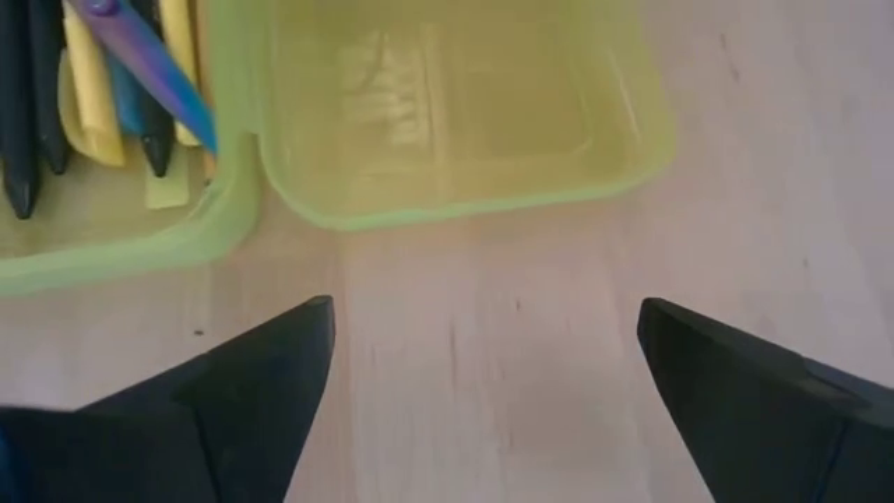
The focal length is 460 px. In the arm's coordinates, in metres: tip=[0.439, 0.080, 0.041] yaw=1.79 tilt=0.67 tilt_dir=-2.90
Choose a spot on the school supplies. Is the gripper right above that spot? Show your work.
School supplies: at (84, 85)
Going straight down, the gripper lands at: (479, 346)
Offset right in the image ≈ -0.140 m
Offset up in the image ≈ 0.088 m
Image right, in the arm's axes = (cos(yaw), sin(yaw)) = (cos(1.79), sin(1.79)) = (-0.217, 0.976)
Image up, in the arm's axes = (-sin(yaw), cos(yaw)) = (-0.976, -0.217)
Move = offset right × image right + offset up × image up = -0.140 × (-0.217, 0.976) + 0.088 × (-0.976, -0.217) = (-0.056, -0.156) m
Goal = tip + move = (0.439, 0.080) + (-0.056, -0.156) = (0.383, -0.076) m
Distance to move = √((-0.056)² + (-0.156)²) = 0.166 m
Lined up (within 0.02 m)? 0.166 ≥ 0.02, so no
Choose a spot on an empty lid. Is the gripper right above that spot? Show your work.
Empty lid: at (447, 112)
Going straight down, the gripper lands at: (479, 346)
Offset right in the image ≈ -0.011 m
Offset up in the image ≈ 0.088 m
Image right, in the arm's axes = (cos(yaw), sin(yaw)) = (cos(1.79), sin(1.79)) = (-0.217, 0.976)
Image up, in the arm's axes = (-sin(yaw), cos(yaw)) = (-0.976, -0.217)
Move = offset right × image right + offset up × image up = -0.011 × (-0.217, 0.976) + 0.088 × (-0.976, -0.217) = (-0.084, -0.030) m
Goal = tip + move = (0.439, 0.080) + (-0.084, -0.030) = (0.355, 0.050) m
Distance to move = √((-0.084)² + (-0.030)²) = 0.089 m
Lined up (within 0.02 m)? 0.089 ≥ 0.02, so no
